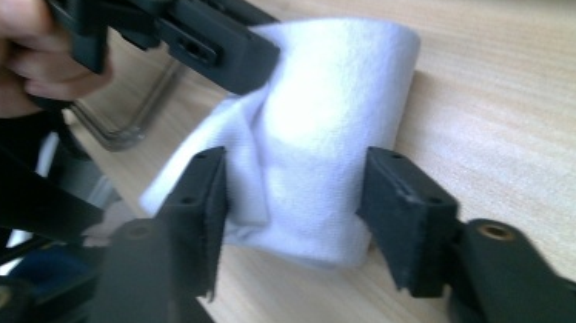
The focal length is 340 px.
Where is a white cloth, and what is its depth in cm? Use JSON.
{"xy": [333, 106], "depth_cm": 11.2}
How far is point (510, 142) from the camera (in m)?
0.11
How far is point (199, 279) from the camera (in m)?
0.07
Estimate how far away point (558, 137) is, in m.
0.10
